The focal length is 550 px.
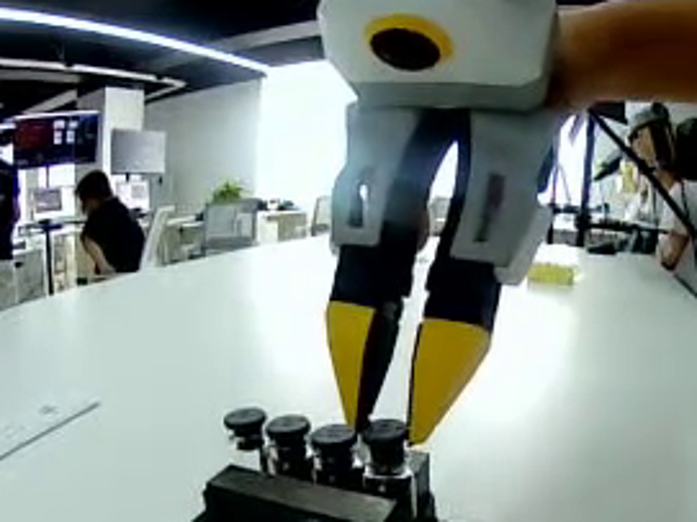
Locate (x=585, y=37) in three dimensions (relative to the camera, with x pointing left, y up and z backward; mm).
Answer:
(-103, 113, -228)

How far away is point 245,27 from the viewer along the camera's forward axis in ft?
17.028

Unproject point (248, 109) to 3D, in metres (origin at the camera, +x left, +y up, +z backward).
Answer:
(1.257, 1.832, -6.300)

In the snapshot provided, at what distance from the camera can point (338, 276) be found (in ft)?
0.696

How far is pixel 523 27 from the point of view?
0.512ft

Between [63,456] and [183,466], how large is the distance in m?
0.099

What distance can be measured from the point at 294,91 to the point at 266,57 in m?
0.539

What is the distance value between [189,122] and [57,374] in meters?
6.650

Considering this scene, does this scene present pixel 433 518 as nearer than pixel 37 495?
Yes

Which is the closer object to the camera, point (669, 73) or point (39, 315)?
point (669, 73)

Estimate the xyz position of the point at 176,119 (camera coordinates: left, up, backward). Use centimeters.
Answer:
(228.7, 189.0, -668.9)

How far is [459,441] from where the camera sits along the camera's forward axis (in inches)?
12.72

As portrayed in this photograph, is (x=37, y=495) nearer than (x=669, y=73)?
No

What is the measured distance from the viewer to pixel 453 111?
0.211 metres

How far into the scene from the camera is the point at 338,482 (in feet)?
0.655

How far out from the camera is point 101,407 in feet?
1.320

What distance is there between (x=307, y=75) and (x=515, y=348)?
5.980m

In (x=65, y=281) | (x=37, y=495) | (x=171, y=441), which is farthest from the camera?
(x=65, y=281)

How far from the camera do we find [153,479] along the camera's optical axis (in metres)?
0.286

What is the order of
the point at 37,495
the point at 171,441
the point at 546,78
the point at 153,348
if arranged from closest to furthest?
the point at 546,78, the point at 37,495, the point at 171,441, the point at 153,348

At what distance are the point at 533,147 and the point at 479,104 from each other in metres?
0.026

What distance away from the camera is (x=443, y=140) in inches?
8.61

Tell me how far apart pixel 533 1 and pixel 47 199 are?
3.535m
